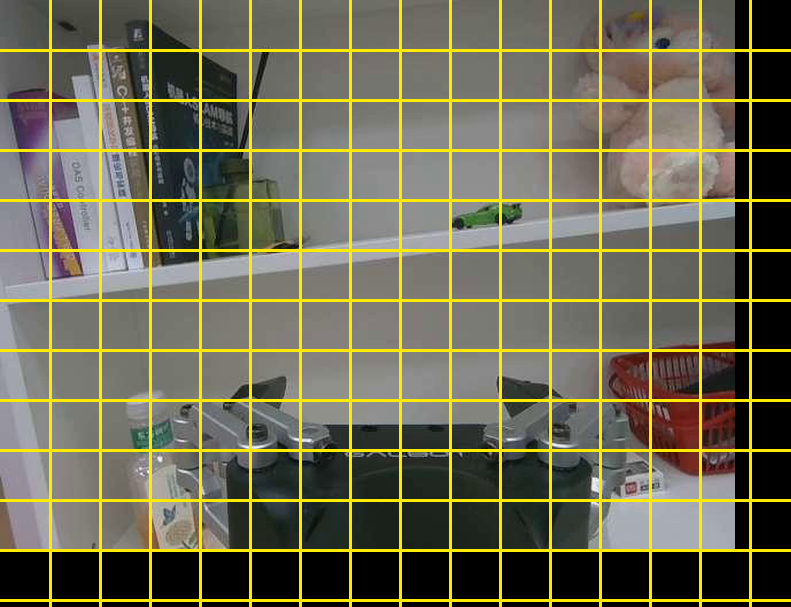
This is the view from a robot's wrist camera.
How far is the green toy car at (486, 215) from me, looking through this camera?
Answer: 50.9 centimeters
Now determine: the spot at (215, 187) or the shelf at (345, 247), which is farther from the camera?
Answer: The spot at (215, 187)
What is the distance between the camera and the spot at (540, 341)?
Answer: 71.0 centimeters
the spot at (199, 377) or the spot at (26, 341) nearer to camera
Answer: The spot at (26, 341)
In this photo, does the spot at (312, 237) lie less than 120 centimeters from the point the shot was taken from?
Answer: Yep
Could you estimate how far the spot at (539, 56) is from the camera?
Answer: 66.1 centimeters
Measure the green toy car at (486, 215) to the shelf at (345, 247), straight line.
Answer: 17.2 centimeters
